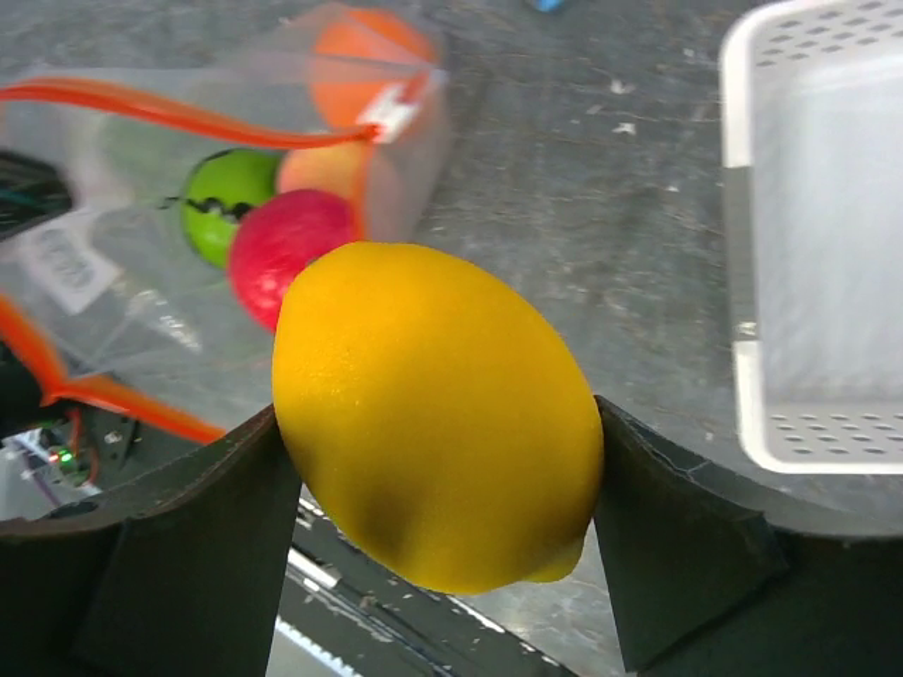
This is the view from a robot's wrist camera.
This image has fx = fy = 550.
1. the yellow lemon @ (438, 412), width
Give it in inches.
2.7
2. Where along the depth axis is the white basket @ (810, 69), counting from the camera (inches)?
11.6
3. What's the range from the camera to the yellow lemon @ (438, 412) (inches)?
4.2
